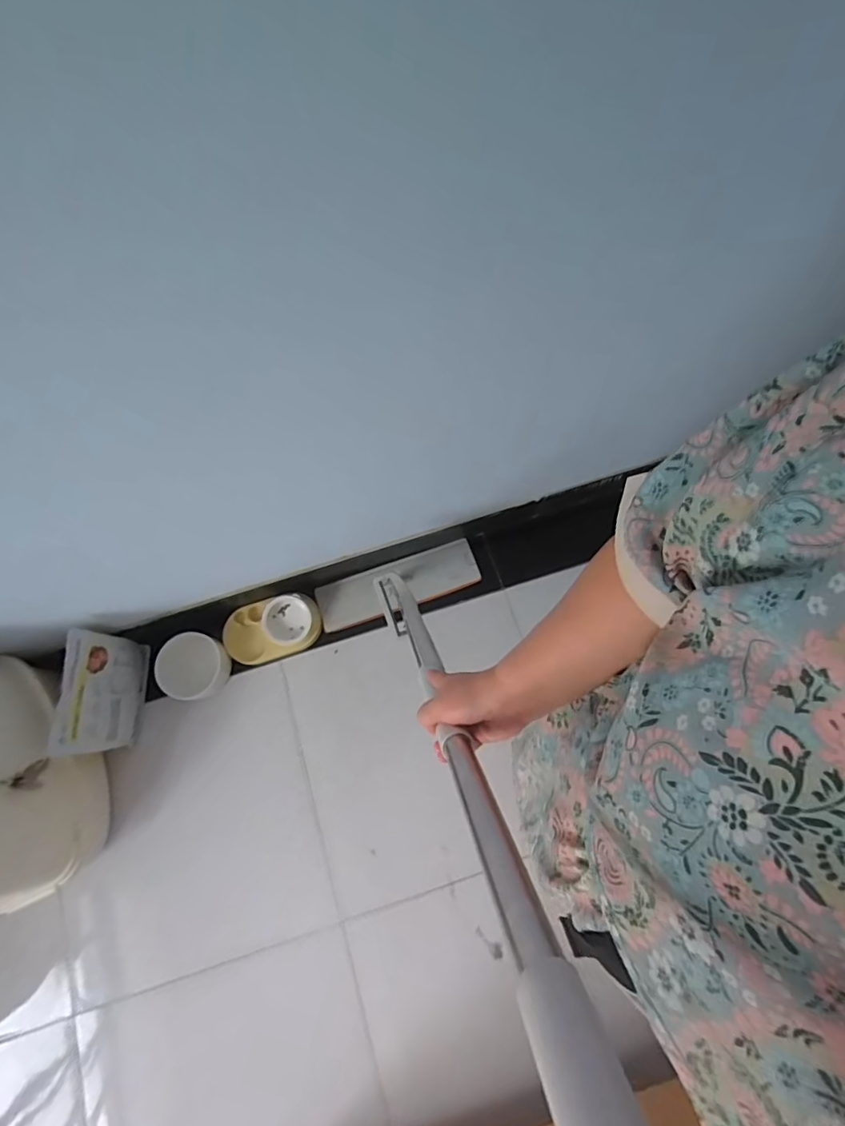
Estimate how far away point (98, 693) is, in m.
1.152
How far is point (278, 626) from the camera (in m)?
1.272
